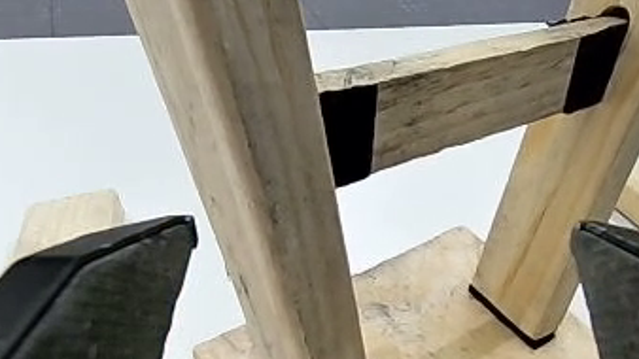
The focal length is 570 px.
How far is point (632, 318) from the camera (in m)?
0.077
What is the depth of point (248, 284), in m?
0.133
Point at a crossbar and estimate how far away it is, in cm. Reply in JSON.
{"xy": [464, 93], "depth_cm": 13.7}
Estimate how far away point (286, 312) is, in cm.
12.5
